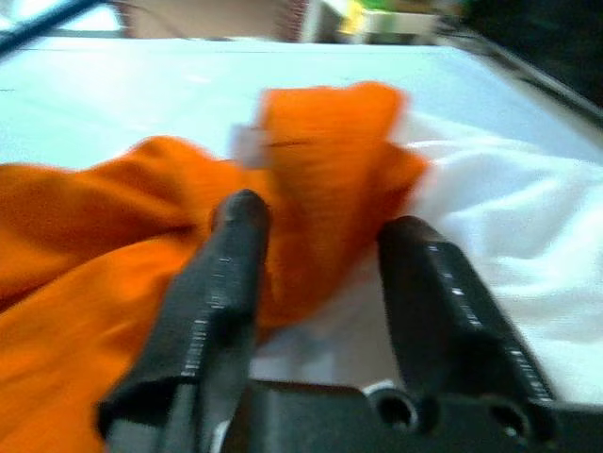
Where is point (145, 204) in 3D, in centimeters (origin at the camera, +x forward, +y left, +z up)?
(13.0, 5.3, 0.6)

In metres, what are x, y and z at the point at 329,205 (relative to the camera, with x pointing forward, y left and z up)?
(0.089, -0.007, 0.004)

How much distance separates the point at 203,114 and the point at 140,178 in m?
0.217

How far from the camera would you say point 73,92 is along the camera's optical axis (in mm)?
308

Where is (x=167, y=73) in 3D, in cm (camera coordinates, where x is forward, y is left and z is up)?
(35.8, 12.6, 14.1)

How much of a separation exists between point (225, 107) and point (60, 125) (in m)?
0.131

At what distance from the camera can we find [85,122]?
0.288m

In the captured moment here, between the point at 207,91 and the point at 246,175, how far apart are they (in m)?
0.270

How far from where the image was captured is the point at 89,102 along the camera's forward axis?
0.998 feet

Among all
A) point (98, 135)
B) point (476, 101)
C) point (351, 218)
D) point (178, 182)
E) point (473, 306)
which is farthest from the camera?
point (476, 101)

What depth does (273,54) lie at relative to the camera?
17.10 inches

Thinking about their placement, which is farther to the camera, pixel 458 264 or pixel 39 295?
pixel 39 295

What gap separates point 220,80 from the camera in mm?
371

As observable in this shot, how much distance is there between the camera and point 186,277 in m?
0.066

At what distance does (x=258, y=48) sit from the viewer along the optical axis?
17.09 inches

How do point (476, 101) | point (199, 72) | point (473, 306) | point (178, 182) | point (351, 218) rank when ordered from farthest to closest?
1. point (476, 101)
2. point (199, 72)
3. point (178, 182)
4. point (351, 218)
5. point (473, 306)

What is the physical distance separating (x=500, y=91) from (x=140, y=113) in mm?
467

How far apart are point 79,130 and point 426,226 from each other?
11.08 inches

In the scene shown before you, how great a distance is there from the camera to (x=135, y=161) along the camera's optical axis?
0.425ft

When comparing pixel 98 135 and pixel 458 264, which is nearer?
pixel 458 264

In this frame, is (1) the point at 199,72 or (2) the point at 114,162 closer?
(2) the point at 114,162

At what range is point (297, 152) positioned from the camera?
0.300ft
